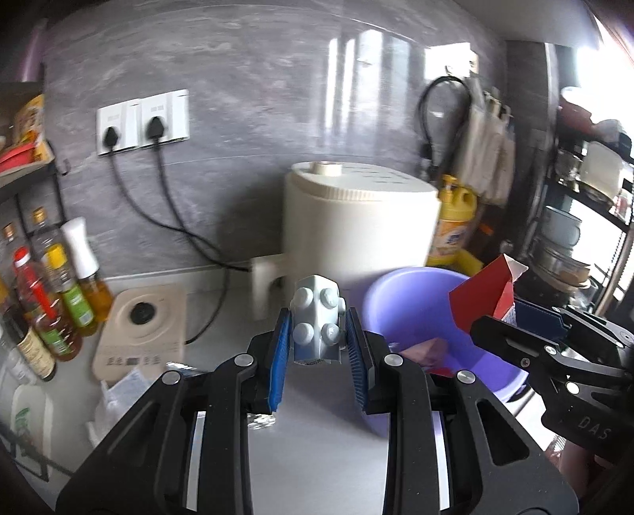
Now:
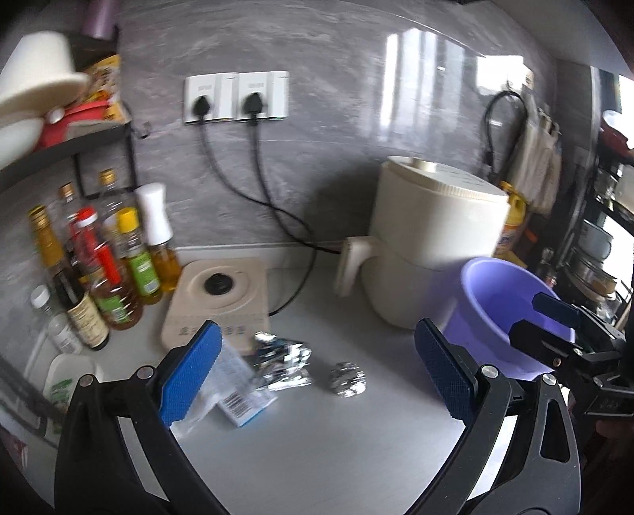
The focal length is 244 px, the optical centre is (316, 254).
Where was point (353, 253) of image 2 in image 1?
[256, 275]
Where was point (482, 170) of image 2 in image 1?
[420, 164]
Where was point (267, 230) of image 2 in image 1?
[184, 255]
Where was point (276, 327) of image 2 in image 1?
[193, 355]
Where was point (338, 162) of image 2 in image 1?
[247, 176]
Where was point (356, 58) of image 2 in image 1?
[260, 62]
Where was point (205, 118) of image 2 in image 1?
[114, 148]
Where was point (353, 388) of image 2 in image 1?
[259, 421]
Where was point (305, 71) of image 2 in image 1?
[205, 86]
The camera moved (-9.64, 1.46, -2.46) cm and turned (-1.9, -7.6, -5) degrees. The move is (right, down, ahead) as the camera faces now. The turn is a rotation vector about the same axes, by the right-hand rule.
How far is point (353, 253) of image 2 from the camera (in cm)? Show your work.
Match in image 1: (256, 275)
Lens distortion: small
Corrected for the turn = (256, 275) rotated by (1.9, 7.6, 5) degrees = (288, 263)
Parallax in x = 288 − 353 = -65 px
Pixels from centre = 288 − 316 = -28 px
Depth = (focal length × move right − pixels from centre × move ahead) / parallax = (244 × (-9.64) − (-28) × (-2.46)) / (-65) = (-2352.16 − 68.88) / (-65) = -2421.04 / (-65) = 37.2 cm
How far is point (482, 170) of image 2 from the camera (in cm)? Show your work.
Match in image 1: (420, 164)
Lens distortion: too large to triangulate
Depth ≈ 49.2 cm
